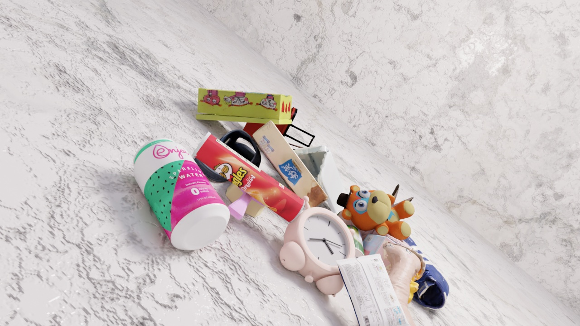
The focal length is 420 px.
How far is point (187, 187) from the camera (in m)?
0.561
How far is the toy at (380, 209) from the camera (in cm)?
95.2
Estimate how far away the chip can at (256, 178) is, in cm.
74.7
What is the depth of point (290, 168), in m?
0.924
